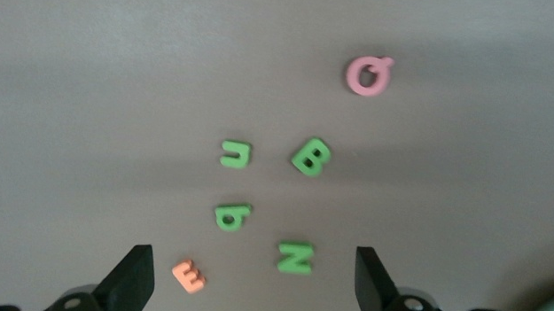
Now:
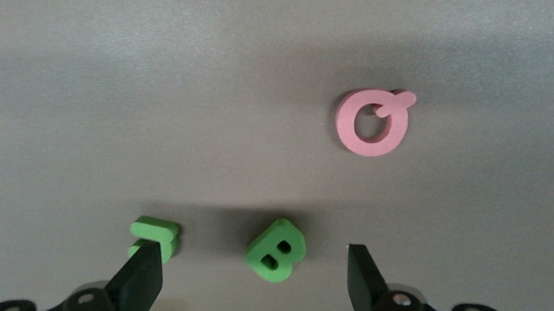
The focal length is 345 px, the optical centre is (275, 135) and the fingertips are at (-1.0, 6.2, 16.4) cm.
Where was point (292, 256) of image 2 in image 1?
[322, 159]
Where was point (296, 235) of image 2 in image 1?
[324, 146]
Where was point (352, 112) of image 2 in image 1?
[356, 70]
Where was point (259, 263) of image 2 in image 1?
[301, 164]
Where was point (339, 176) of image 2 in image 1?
[349, 110]
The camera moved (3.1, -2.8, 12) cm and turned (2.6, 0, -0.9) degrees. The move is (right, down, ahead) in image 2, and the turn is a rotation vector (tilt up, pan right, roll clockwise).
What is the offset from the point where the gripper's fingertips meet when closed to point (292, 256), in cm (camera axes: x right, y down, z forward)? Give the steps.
In image 1: (322, 159)
Lens distortion: small
Corrected for the turn = (322, 159) rotated by (-2.6, 0, 0.9) degrees = (322, 176)
Parallax in y = 176 - 256 = -80 px
Pixels from centre = 176 - 135 = 41 px
Depth = (focal length * move down - pixels from centre * move ahead) / parallax = (345 * (-2.8) - 41 * 12) / (-80) = (-966 - 492) / (-80) = -1458 / (-80) = 18.2 cm
Right of the camera = (x - centre x) * depth / focal length = (292 - 275) * 18.2 / 345 = 0.9 cm
Down from the camera = (y - centre y) * depth / focal length = (256 - 135) * 18.2 / 345 = 6.4 cm
Offset = (right, down, depth) - fingertips = (0.9, 6.4, 18.2) - (-1.0, 6.2, 16.4) = (1.9, 0.2, 1.8) cm
Between the fingers? no
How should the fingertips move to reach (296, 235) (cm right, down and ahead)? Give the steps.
In image 1: (324, 146)
Lens distortion: small
Corrected for the turn = (324, 146) rotated by (-2.6, 0, 0.9) degrees = (324, 162)
Parallax in y = 162 - 235 = -73 px
Pixels from centre = 162 - 135 = 27 px
Depth = (focal length * move down - pixels from centre * move ahead) / parallax = (345 * (-2.8) - 27 * 12) / (-73) = (-966 - 324) / (-73) = -1290 / (-73) = 17.7 cm
Right of the camera = (x - centre x) * depth / focal length = (296 - 275) * 17.7 / 345 = 1.1 cm
Down from the camera = (y - centre y) * depth / focal length = (235 - 135) * 17.7 / 345 = 5.1 cm
Offset = (right, down, depth) - fingertips = (1.1, 5.1, 17.7) - (-1.0, 6.2, 16.4) = (2.1, -1.1, 1.3) cm
Between the fingers? maybe
